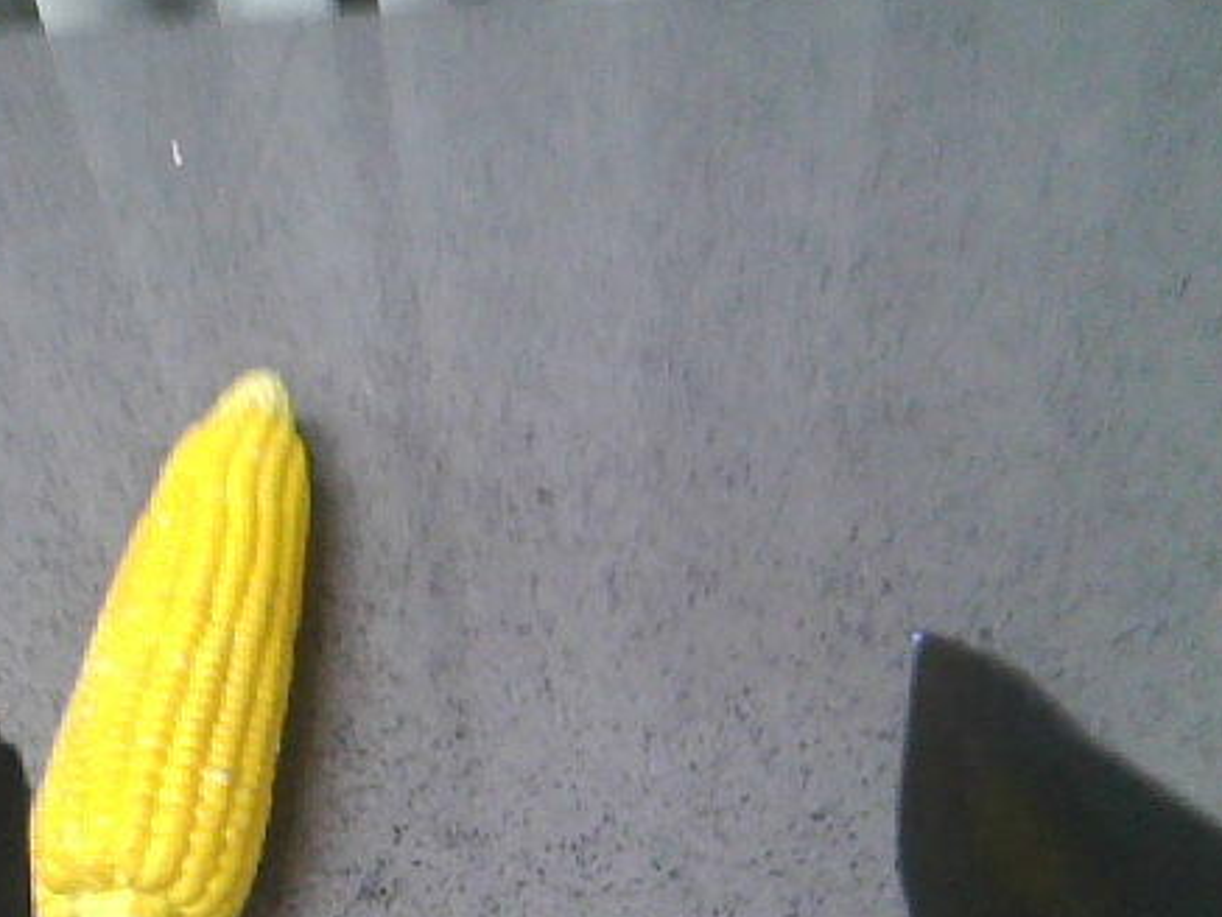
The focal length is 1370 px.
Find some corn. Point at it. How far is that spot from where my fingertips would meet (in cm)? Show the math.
Where the fingertips would meet: at (481, 798), depth ≈ 11.7 cm
Corn: at (160, 775), depth ≈ 29.6 cm
Ahead = object depth - fingertip depth = 29.6 - 11.7 = 17.9 cm
Right of the fingertips ≈ -6.4 cm
Down from the fingertips ≈ 4.4 cm
Distance = √(ahead² + right² + down²) = √(17.9² + (-6.4)² + 4.4²) = 19.5 cm
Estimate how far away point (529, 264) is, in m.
0.509
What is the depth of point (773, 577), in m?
0.382
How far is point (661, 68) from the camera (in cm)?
61.5
